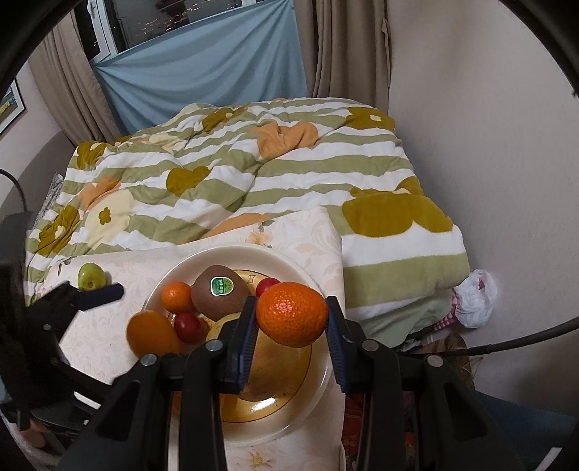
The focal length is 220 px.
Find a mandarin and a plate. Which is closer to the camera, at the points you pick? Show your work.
Mandarin: pixel (291, 313), depth ≈ 10.1 cm
Plate: pixel (181, 270), depth ≈ 22.5 cm
Depths: 10.1 < 22.5
Closer: mandarin
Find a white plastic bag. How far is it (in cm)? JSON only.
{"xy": [476, 299], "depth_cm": 42.0}
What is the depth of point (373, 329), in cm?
44.6
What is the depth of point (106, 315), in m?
0.233
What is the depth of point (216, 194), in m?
0.523
